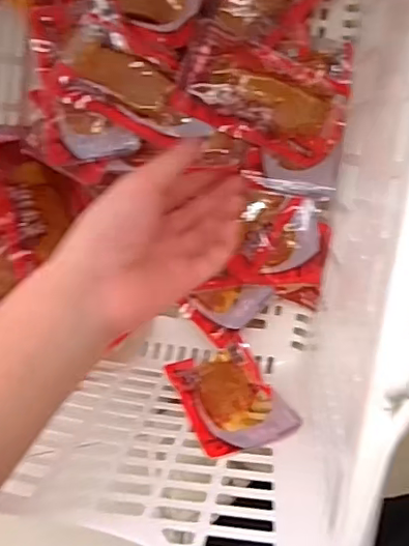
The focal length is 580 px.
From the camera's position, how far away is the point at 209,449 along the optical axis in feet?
1.243

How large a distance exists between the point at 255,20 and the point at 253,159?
0.096 meters

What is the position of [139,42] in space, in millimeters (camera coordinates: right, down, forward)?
(-46, -163, 408)

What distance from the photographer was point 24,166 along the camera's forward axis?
43.1 cm

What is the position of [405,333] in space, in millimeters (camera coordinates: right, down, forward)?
(79, 23, 224)

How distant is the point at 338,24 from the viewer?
15.78 inches

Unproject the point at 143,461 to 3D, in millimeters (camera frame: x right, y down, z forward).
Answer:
(-35, 111, 368)

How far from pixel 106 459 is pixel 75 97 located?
234 millimetres

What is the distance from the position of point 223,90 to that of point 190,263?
0.418ft

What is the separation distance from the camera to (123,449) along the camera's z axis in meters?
0.376

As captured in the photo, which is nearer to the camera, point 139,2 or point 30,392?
point 30,392

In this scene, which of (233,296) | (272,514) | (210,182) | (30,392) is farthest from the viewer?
(233,296)

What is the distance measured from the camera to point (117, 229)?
12.15 inches

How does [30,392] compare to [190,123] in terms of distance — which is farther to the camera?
[190,123]

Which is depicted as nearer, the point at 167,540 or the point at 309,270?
the point at 167,540

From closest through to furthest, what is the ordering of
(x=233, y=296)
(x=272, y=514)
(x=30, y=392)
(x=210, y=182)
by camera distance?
1. (x=30, y=392)
2. (x=272, y=514)
3. (x=210, y=182)
4. (x=233, y=296)

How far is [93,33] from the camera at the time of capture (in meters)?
0.406

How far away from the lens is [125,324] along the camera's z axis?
1.019ft

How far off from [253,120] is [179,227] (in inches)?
3.65

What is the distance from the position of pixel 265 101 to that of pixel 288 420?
0.712 feet

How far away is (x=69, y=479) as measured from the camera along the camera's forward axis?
353 millimetres

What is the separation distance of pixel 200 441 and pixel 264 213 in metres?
0.161

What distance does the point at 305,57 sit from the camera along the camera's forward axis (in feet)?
1.304
